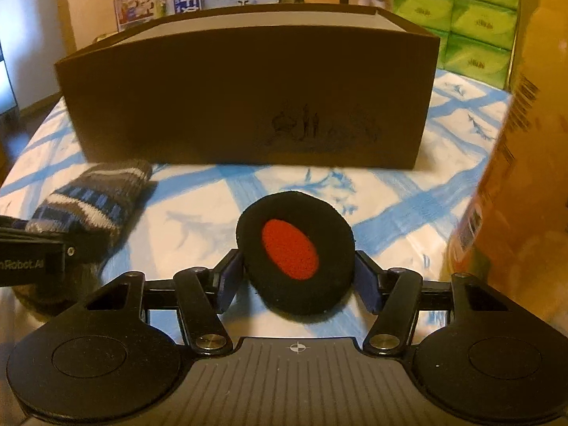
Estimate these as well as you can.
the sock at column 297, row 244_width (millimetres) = 59
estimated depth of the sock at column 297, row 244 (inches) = 6
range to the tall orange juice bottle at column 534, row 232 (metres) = 0.08
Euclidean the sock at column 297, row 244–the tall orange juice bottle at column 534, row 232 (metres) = 0.11
